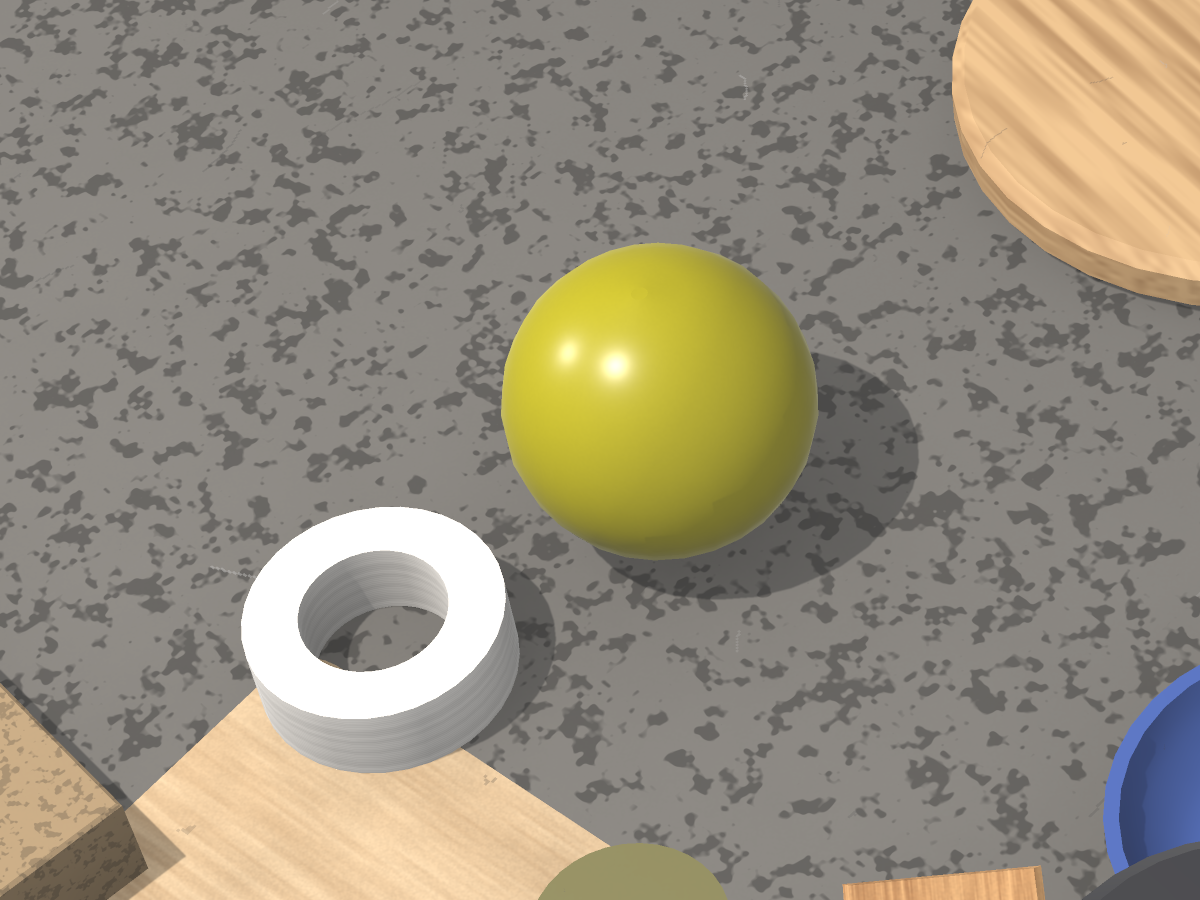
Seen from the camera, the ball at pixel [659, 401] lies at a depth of 70.0cm.
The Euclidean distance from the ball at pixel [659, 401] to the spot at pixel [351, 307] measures 13.3cm.
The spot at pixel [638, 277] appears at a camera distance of 71.3cm.
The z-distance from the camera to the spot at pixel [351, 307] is 81.1cm.
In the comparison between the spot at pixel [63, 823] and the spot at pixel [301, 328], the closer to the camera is the spot at pixel [63, 823].
